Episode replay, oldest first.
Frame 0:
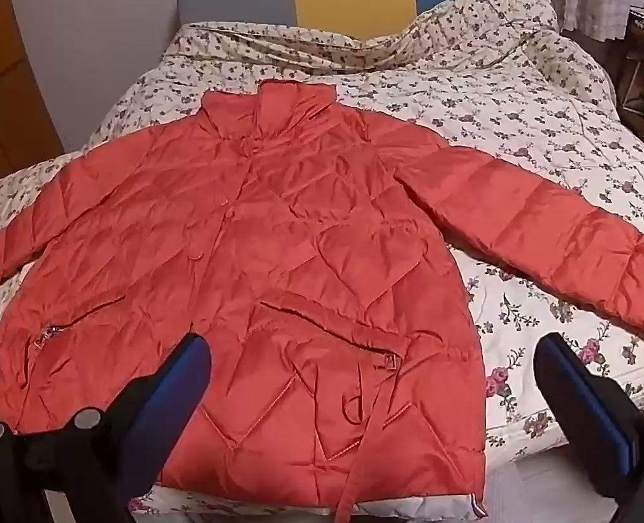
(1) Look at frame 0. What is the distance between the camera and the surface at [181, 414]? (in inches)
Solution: 4.0 inches
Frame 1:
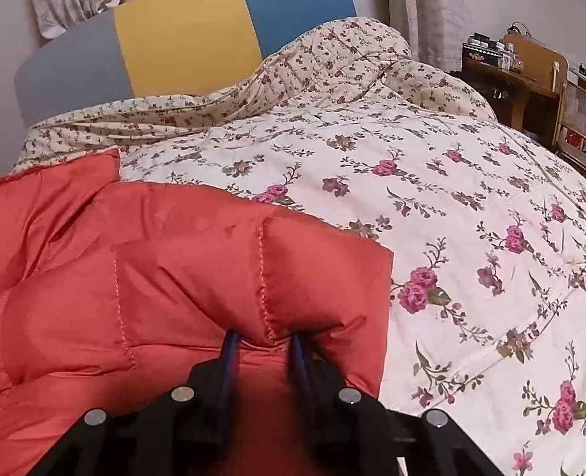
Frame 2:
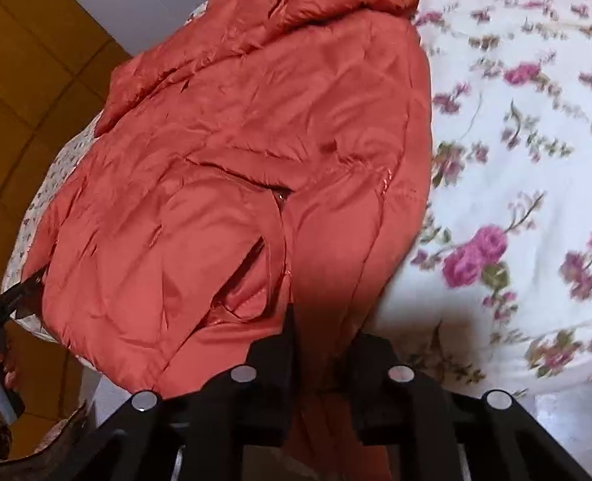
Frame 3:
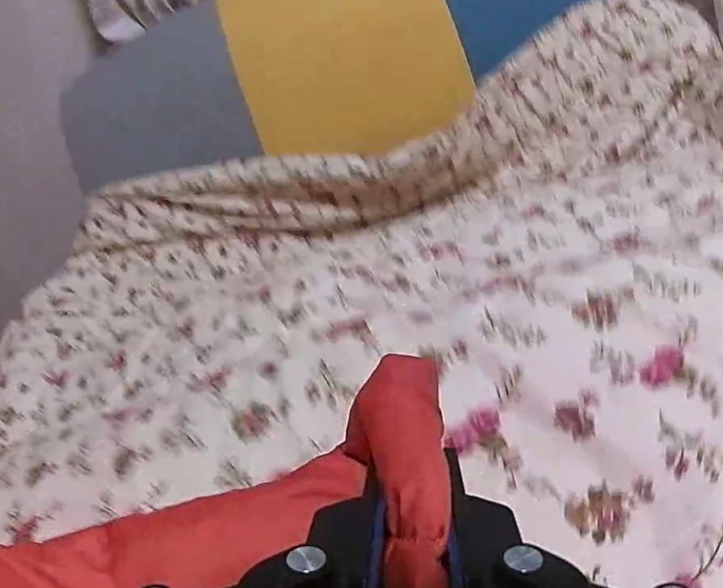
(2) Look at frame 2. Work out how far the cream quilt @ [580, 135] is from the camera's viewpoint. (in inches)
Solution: 4.4 inches
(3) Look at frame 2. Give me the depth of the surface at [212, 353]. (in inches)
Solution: 4.6 inches
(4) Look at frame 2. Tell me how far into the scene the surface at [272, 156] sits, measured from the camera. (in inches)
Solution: 6.4 inches
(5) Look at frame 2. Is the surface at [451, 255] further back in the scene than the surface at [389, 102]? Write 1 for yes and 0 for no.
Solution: 0
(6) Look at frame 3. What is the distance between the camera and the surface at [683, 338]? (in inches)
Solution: 8.6 inches
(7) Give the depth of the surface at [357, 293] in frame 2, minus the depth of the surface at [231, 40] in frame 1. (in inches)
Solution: -23.1 inches
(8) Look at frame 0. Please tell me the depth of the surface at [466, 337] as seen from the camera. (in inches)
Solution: 11.8 inches
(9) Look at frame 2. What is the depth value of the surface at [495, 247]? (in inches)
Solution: 4.6 inches
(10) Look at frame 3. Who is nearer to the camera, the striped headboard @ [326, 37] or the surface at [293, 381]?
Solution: the surface at [293, 381]
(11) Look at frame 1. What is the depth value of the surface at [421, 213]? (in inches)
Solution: 7.5 inches
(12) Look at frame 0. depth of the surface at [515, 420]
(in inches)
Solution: 10.1 inches
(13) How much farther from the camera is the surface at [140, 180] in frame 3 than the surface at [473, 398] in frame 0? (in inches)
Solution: 23.6 inches
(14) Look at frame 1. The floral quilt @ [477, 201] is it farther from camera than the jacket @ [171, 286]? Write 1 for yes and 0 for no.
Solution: 1
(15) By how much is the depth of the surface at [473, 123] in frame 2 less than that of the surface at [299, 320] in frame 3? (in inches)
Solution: 11.5 inches
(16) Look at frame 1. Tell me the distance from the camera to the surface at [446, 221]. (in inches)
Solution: 7.2 inches
